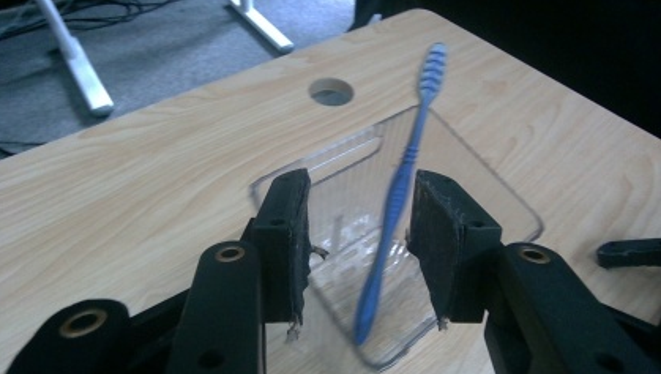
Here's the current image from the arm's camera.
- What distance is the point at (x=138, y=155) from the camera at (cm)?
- 30.1 centimetres
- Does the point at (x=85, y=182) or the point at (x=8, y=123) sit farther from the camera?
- the point at (x=8, y=123)
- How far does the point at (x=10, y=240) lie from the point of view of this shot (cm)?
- 24.4 centimetres
